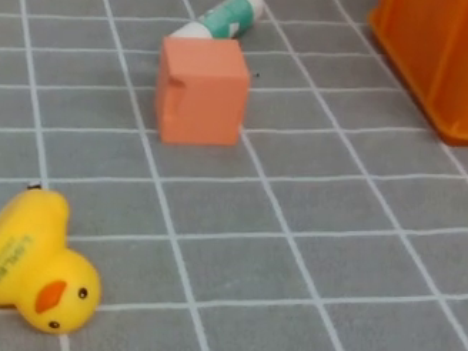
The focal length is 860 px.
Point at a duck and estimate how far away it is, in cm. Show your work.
Pixel: (20, 266)
Edge pixels: (18, 313), (63, 195)
Apparent size = √((63 − 18)² + (313 − 195)²) = 126 px
Physical size ≈ 4.5 cm
Depth = focal length × physical size ÷ apparent size = 860 × 4.5 ÷ 126 = 30.7 cm
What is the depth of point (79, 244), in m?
0.349
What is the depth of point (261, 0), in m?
0.511
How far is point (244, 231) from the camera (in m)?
0.365
